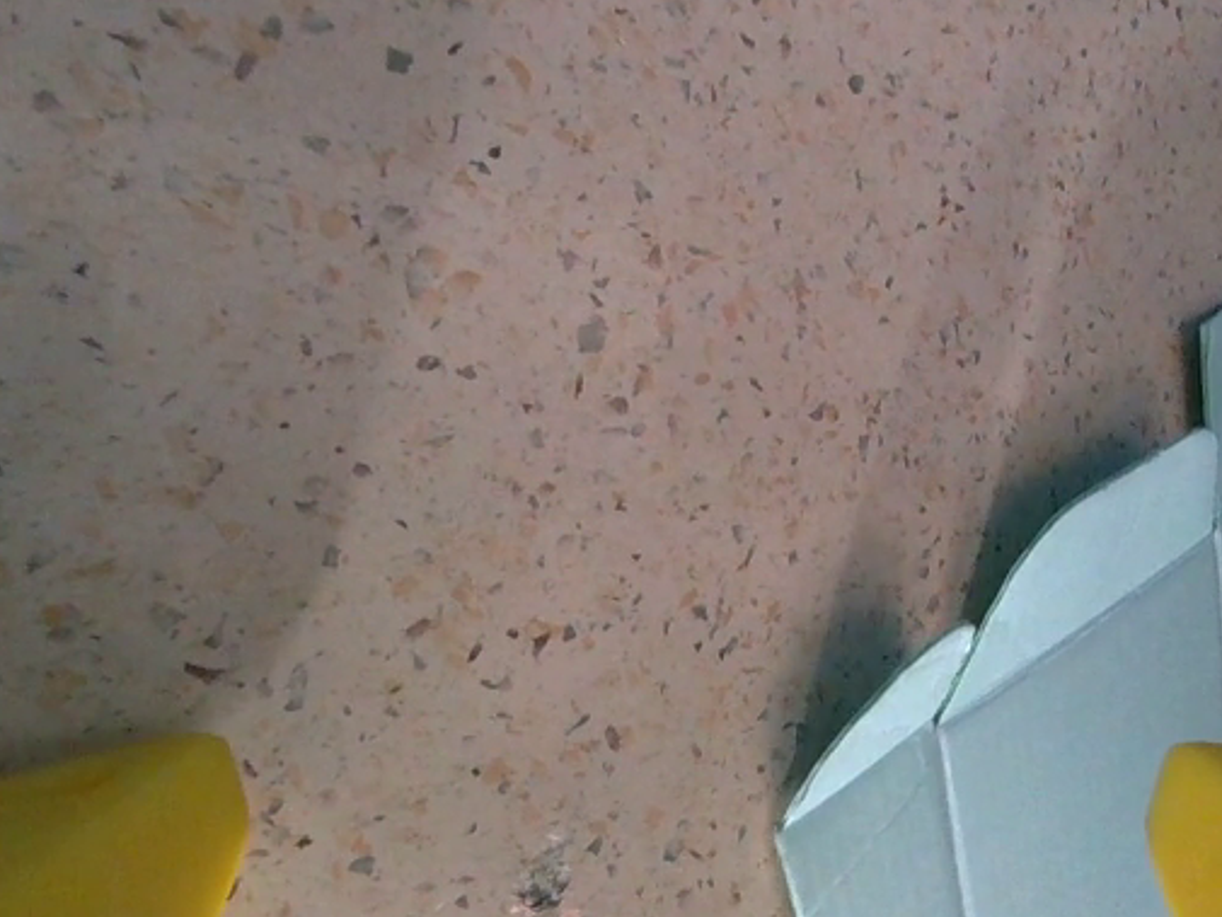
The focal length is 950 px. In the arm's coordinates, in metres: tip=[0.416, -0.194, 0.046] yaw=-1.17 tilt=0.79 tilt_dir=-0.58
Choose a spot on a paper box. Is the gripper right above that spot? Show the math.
Paper box: pixel (1220, 598)
Spot straight below the gripper: (522, 698)
Gap right in the image ~ 0.203 m
Gap up in the image ~ -0.016 m (measured in the arm's xy plane; from this camera angle, the point appears above the landing spot)
Image right, in the arm's axes = (cos(yaw), sin(yaw)) = (cos(-1.17), sin(-1.17)) = (0.390, -0.921)
Image up, in the arm's axes = (-sin(yaw), cos(yaw)) = (0.921, 0.390)
Move = gap right * image right + gap up * image up = 0.203 * (0.390, -0.921) + (-0.016) * (0.921, 0.390) = (0.064, -0.193) m
Target = tip + move = (0.416, -0.194) + (0.064, -0.193) = (0.480, -0.387) m
Length of the move = sqrt(0.064**2 + (-0.193)**2) = 0.203 m
Lined up (within 0.02 m)? 0.203 >= 0.02, so no
